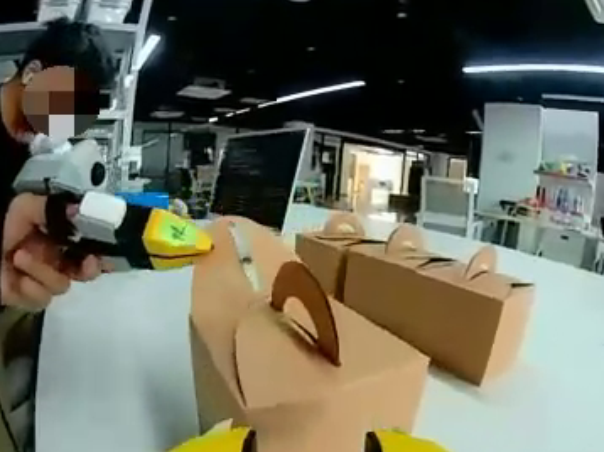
How far from the camera would you say the spot at [252, 105] is? Answer in centimetres. Answer: 556.0 cm.
Is the brown paper box seen at [304, 382] nearer the camera than the spot at [493, 275] is? (yes/no) Answer: Yes.
Let me check the distance from the spot at [358, 134] to the spot at [400, 407]. Answer in centimetres. Answer: 547.0 cm.
How far does the camera sit from the spot at [358, 134]? Answer in centimetres. Answer: 534.0 cm.
The spot at [476, 277] vs the spot at [385, 280]: is the first one farther from the camera? (yes/no) Answer: No.
Quick check: how far is the spot at [493, 275] from the brown paper box seen at [304, 382]? Answer in centimetres. Answer: 26.3 cm.
